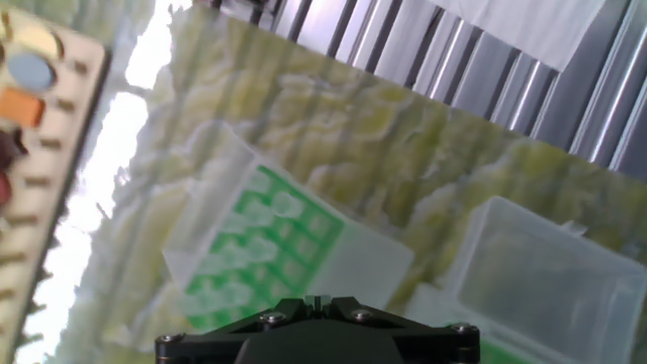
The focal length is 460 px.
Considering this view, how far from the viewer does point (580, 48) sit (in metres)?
0.426

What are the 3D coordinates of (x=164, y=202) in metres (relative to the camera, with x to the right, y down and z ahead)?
(-0.157, 0.024, 0.444)

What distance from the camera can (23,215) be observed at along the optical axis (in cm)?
43.7

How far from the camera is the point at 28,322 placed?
0.453 meters

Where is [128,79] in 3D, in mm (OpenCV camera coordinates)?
(-190, -95, 442)

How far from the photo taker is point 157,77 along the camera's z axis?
1.444ft

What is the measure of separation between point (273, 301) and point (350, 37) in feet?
0.852

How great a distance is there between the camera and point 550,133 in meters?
0.429

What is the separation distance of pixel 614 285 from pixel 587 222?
0.082 metres

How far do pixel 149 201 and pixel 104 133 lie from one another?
7.8 centimetres

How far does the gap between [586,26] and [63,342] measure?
1.922 feet

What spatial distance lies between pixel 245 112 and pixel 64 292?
0.252m

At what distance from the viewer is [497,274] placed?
43.0 cm

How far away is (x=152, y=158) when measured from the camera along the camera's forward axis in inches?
17.45

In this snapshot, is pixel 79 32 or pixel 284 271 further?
pixel 79 32

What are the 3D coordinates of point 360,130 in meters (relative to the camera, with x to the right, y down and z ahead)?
(0.032, -0.044, 0.433)

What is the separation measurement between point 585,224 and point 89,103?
482 mm

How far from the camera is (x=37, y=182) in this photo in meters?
0.435

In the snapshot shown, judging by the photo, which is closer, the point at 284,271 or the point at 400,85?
the point at 284,271

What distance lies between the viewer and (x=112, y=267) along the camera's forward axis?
44.8 centimetres
